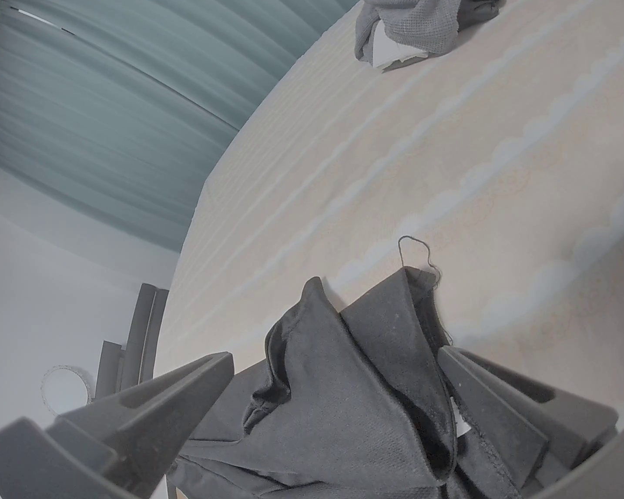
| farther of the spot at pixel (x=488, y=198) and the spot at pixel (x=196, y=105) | spot at pixel (x=196, y=105) |
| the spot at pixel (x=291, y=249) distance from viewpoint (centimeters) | 25.8 |
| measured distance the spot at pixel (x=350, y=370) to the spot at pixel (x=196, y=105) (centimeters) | 166.9 |
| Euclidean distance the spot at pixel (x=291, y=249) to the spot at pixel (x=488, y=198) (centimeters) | 19.9 |
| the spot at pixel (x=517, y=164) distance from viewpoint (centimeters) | 10.0 |
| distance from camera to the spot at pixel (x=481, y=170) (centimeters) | 11.9 |
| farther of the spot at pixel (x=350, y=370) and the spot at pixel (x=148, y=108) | spot at pixel (x=148, y=108) |
